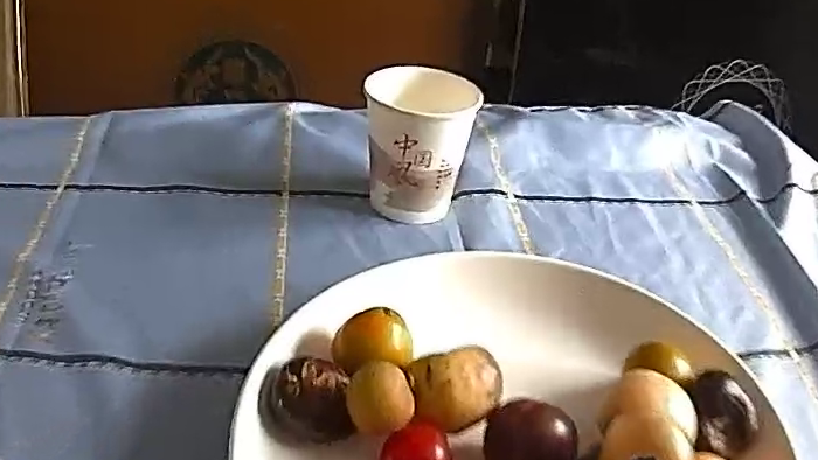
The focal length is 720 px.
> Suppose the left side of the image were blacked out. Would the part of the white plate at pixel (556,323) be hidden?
no
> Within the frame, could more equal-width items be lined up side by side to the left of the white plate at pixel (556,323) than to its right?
yes
